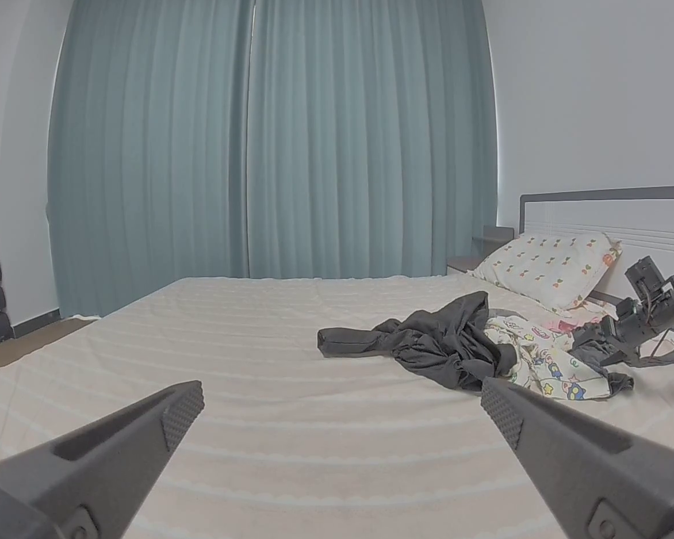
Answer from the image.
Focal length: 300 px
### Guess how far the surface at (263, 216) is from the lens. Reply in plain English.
Around 1.78 m.

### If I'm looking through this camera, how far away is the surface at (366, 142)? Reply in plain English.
1.72 m or so.

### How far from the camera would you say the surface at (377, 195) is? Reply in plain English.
1.79 m from the camera.

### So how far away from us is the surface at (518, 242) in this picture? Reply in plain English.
The depth is 1.41 m.

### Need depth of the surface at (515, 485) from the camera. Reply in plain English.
0.32 m or so.

